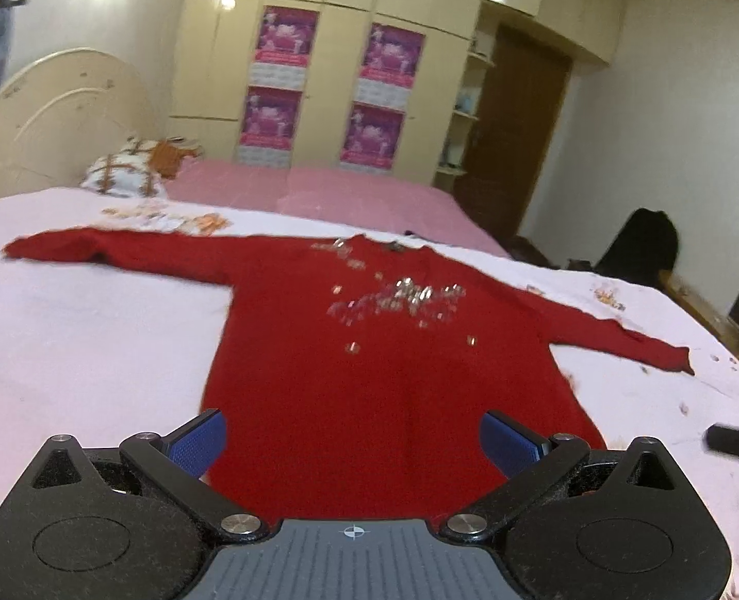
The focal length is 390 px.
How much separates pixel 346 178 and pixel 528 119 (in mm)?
2231

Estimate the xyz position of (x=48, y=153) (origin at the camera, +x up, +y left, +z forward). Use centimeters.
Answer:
(61.9, 127.4, 107.1)

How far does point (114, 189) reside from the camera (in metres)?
1.25

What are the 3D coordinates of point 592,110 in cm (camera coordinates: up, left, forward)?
(173.4, -201.5, 277.2)

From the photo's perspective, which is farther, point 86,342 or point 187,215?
point 187,215

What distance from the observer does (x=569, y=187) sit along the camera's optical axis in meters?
3.15

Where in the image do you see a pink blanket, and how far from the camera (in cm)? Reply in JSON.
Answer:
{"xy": [313, 191], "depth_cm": 172.4}

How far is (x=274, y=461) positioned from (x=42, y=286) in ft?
1.32

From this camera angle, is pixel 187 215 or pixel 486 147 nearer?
pixel 187 215

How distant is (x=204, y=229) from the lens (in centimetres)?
61.6

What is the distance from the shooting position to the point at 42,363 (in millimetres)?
288

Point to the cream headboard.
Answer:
[45, 119]

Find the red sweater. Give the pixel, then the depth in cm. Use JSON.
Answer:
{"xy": [355, 377], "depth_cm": 40.0}

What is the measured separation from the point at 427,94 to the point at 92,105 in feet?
7.32

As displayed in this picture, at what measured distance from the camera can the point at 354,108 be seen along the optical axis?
2583 millimetres

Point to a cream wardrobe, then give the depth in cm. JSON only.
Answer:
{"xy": [220, 67], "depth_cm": 225.8}

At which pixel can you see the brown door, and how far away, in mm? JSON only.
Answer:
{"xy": [519, 134], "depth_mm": 3260}

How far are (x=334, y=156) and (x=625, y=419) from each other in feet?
8.86

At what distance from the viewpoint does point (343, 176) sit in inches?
83.38

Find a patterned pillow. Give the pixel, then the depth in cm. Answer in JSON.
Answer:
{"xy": [122, 173], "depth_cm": 128.3}

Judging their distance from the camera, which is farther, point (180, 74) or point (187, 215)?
point (180, 74)

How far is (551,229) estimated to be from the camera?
3.43 m

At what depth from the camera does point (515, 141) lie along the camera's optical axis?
3.30m
